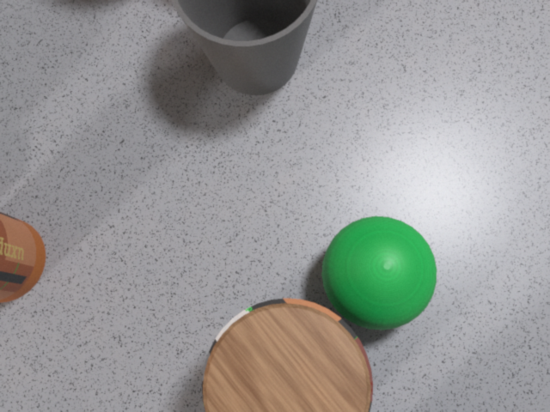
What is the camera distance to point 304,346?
0.27m

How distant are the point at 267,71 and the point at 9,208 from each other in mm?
198

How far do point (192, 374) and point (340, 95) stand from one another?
21.0cm

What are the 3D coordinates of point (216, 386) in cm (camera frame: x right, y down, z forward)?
(-2.7, 8.3, 26.8)

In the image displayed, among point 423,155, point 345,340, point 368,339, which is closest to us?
point 345,340

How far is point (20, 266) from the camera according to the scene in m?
0.35

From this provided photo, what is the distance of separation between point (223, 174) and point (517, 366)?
8.83 inches

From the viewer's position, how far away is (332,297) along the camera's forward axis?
1.094 ft

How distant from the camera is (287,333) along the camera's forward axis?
271 mm

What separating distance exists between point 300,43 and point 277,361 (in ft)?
0.61

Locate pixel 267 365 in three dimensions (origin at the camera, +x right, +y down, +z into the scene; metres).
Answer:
(-0.003, 0.073, 0.269)

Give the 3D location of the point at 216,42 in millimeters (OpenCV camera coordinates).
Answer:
(-31, -87, 312)

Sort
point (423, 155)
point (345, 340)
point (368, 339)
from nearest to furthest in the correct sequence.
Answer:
point (345, 340) < point (368, 339) < point (423, 155)

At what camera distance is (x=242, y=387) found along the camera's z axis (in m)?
0.27

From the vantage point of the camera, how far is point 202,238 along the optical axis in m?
0.39

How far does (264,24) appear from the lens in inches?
16.28

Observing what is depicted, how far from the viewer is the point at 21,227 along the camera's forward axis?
1.197ft

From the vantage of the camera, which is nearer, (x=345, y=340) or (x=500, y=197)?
(x=345, y=340)

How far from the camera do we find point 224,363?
0.884 ft

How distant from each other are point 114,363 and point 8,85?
0.21 m

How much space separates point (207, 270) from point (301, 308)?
123 millimetres
